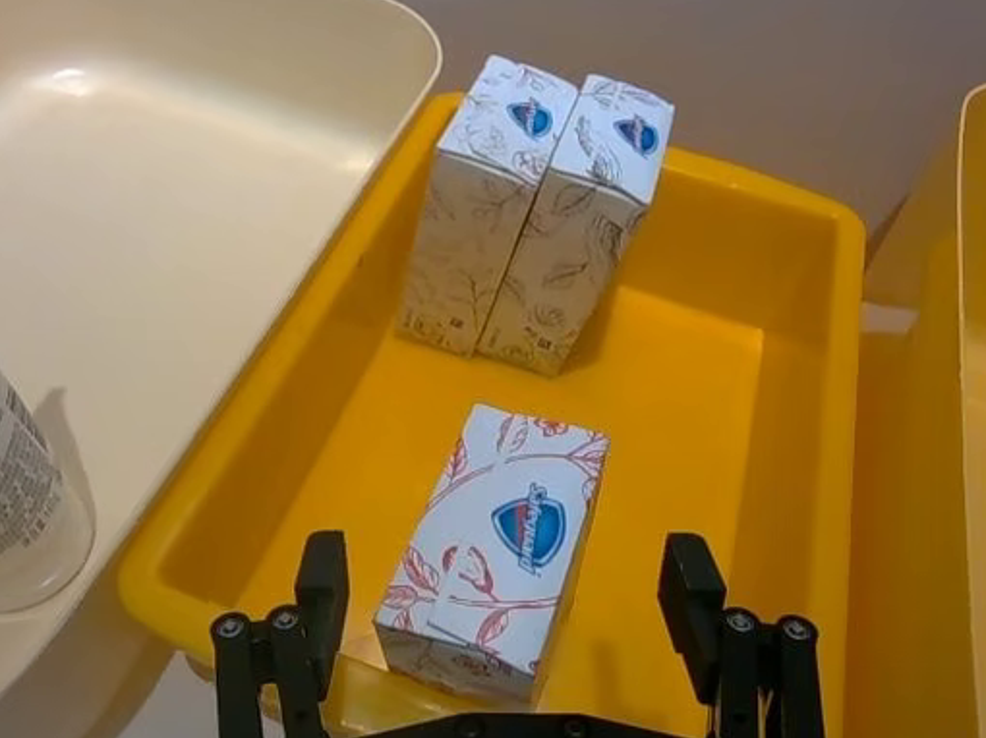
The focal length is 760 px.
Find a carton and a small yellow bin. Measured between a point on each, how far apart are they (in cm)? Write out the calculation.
Carton: pixel (596, 192), depth ≈ 24.1 cm
Small yellow bin: pixel (712, 366), depth ≈ 33.3 cm
Offset in the image plane ≈ 8.4 cm
Depth offset = 33.3 − 24.1 = 9.2 cm
Straight-line distance = √(offset in the image plane² + depth offset²) = √(8.4² + 9.2²) = 12.5 cm
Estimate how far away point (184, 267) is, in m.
0.340
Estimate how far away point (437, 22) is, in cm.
34.0
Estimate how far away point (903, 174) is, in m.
0.318
